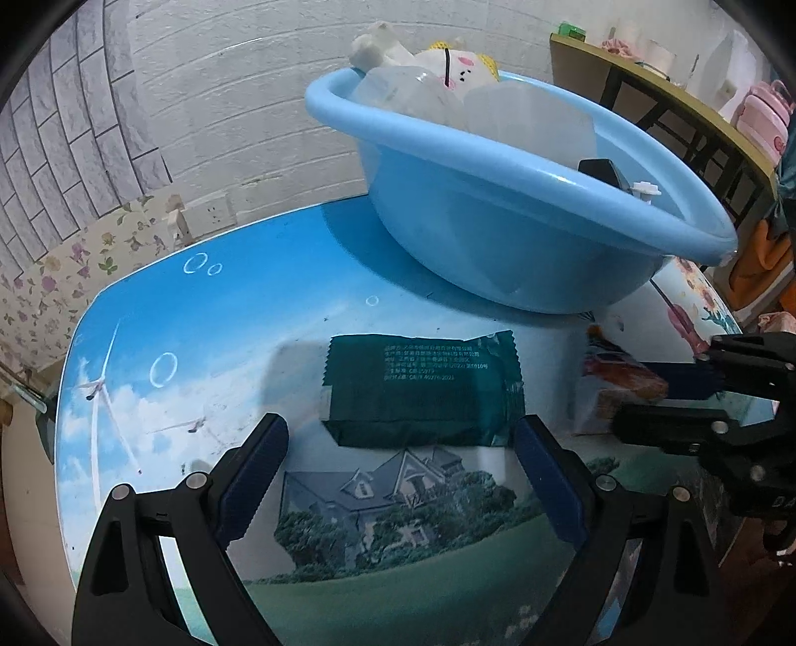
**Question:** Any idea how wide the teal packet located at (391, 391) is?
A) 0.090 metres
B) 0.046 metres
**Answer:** B)

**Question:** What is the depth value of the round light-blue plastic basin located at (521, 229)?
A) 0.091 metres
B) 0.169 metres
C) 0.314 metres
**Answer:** A)

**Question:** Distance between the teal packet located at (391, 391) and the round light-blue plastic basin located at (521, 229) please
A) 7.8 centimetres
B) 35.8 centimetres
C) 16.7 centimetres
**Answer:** A)

